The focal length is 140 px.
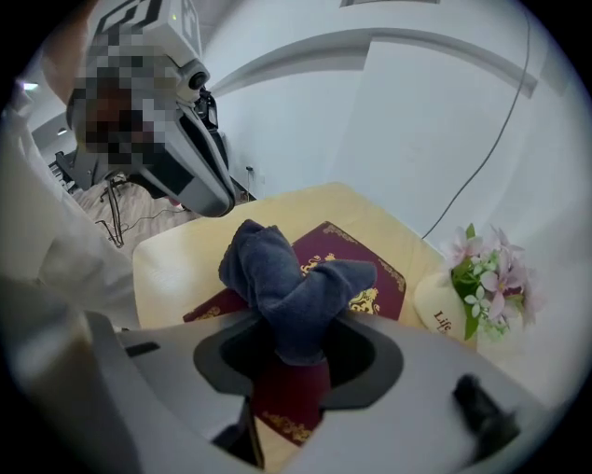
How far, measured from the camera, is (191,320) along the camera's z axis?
3.64 inches

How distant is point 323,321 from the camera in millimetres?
78

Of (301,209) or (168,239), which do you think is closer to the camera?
(168,239)

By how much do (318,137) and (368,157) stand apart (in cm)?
32.5

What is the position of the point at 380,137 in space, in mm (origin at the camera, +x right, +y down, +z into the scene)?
(350, -413, 460)

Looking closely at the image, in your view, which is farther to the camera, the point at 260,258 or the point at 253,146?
the point at 253,146

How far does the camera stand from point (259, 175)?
4.359 feet

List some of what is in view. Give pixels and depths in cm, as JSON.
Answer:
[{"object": "cloth", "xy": [288, 282], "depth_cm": 9.5}, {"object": "book", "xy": [388, 287], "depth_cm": 15.4}]

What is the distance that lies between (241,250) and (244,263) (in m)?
0.011

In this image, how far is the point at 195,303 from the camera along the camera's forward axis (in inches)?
5.47

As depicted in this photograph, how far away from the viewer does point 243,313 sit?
8.4 centimetres

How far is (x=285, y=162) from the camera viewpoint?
972 millimetres

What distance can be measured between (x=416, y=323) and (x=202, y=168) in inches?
13.07

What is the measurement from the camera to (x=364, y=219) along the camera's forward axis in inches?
13.77

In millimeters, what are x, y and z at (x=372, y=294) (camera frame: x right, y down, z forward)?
(88, 66, 144)

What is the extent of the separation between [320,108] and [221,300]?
3.024 ft

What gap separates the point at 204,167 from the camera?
8.3cm

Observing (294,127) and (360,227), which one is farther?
(294,127)
